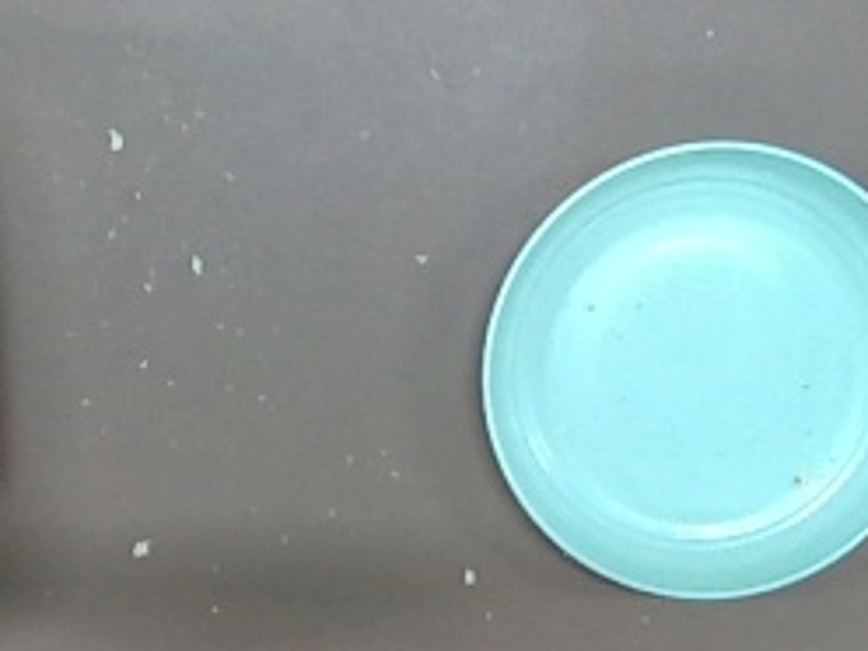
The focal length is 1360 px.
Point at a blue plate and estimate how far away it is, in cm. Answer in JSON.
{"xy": [719, 355], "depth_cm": 59.5}
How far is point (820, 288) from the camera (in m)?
0.59
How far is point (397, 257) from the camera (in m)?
0.60
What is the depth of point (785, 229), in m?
0.58
